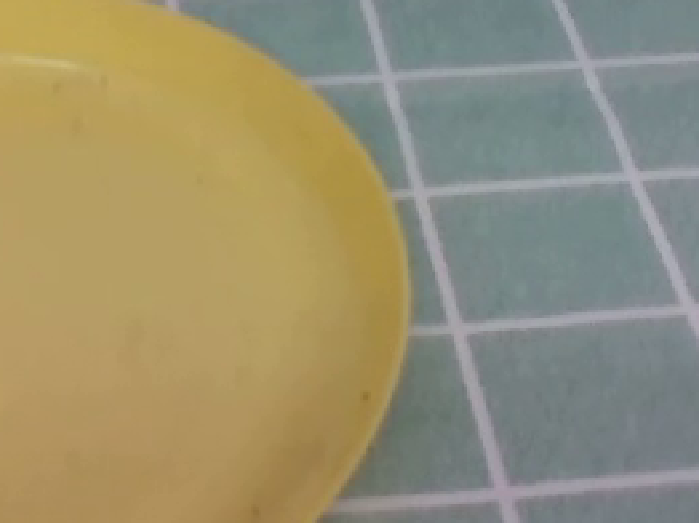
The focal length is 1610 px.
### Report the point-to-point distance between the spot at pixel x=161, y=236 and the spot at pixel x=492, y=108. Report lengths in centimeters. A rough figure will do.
around 8 centimetres

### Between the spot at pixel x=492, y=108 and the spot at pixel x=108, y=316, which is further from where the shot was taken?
the spot at pixel x=492, y=108

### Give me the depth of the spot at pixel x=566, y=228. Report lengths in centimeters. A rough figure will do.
around 33 centimetres

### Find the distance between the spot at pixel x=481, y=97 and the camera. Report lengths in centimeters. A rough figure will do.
around 36 centimetres

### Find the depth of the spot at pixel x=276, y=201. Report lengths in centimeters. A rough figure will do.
around 33 centimetres

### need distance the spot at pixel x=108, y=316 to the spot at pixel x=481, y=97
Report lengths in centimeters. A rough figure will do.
around 10 centimetres

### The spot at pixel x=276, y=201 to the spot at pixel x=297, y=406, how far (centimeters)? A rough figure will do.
around 5 centimetres

